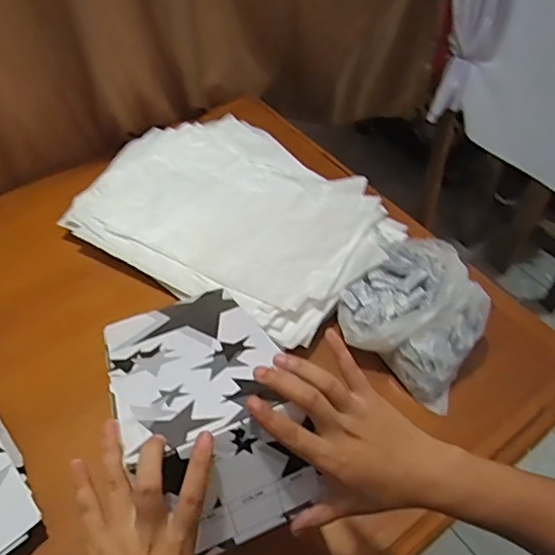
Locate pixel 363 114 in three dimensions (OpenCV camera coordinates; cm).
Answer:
(18.1, -34.2, 112.1)

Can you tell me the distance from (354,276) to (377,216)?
11.3cm

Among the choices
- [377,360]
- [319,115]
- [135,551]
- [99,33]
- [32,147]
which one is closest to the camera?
[135,551]

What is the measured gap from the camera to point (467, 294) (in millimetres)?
626

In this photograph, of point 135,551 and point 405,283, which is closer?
point 135,551

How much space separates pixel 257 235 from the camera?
0.772 metres

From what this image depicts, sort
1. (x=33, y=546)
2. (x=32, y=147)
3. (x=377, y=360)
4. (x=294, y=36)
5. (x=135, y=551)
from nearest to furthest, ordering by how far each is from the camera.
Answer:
(x=135, y=551) → (x=33, y=546) → (x=377, y=360) → (x=32, y=147) → (x=294, y=36)

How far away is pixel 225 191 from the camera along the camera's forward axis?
0.835 m

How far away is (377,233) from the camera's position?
74.6cm

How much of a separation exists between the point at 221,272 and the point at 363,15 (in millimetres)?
536

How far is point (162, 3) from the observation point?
2.611 feet

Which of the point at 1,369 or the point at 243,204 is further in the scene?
the point at 243,204

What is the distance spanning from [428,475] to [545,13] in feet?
2.421

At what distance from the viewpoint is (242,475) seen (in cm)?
38.7

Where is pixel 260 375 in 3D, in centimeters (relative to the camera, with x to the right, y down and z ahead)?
(-1.2, 7.1, 38.6)

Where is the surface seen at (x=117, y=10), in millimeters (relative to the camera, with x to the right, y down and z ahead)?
(-232, -387, 773)

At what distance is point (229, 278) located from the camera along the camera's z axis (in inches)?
28.17

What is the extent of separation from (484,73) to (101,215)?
2.258 feet

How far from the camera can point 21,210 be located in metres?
0.856

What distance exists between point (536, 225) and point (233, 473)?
1.402m

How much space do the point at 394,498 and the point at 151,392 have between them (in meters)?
0.208

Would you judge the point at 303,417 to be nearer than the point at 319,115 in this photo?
Yes

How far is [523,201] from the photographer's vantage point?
146.9 cm
